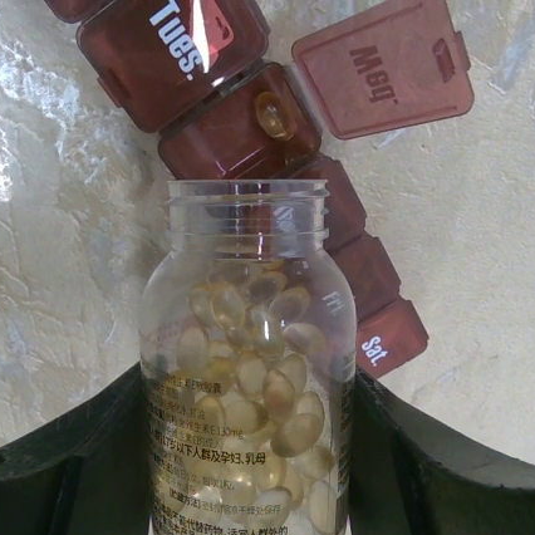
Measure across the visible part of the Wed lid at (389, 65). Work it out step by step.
True size: about 3.7 cm
Edge pixels: (307, 83), (465, 49)
Apparent size = sqrt((465 - 307)^2 + (83 - 49)^2) = 162 px
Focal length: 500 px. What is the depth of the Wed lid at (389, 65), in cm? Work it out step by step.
Distance = focal length * true size / apparent size = 500 * 3.7 / 162 = 11.4 cm
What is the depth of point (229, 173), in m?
0.135
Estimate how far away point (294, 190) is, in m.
0.100
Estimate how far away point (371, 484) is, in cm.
10.3
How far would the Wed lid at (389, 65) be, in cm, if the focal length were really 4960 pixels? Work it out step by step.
Distance = focal length * true size / apparent size = 4960 * 3.7 / 162 = 113.3 cm
